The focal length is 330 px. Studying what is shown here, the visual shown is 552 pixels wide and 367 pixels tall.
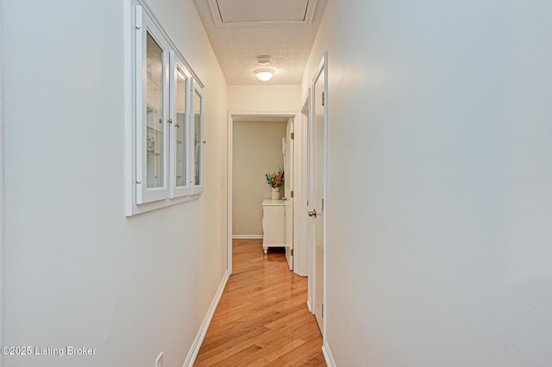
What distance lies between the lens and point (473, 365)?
2.18 ft

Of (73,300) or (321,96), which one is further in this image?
(321,96)

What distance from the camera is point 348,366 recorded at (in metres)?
1.65

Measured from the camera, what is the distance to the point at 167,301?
1.64 m

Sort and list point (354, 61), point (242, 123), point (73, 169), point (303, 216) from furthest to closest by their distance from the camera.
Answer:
point (242, 123), point (303, 216), point (354, 61), point (73, 169)

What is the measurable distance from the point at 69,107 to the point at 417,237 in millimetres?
965

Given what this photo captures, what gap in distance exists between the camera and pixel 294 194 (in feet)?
13.9

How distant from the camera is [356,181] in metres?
1.55

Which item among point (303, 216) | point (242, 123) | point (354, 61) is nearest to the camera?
point (354, 61)

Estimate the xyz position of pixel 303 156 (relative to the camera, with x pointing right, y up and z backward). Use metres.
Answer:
(0.33, 0.33, -3.97)

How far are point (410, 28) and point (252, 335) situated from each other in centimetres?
232

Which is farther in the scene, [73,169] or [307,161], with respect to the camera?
[307,161]

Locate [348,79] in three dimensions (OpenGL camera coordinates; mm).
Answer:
(371, 535, -1706)

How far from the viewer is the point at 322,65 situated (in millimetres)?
2424

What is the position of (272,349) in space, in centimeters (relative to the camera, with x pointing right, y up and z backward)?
(-2, -117, -234)

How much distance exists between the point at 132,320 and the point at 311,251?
2.07 metres

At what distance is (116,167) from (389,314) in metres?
1.03

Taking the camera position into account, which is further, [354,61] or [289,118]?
[289,118]

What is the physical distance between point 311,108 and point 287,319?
190cm

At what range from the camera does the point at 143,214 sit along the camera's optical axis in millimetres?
1309

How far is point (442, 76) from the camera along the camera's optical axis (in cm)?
78

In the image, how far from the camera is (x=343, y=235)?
1800mm

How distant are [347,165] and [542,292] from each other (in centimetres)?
126
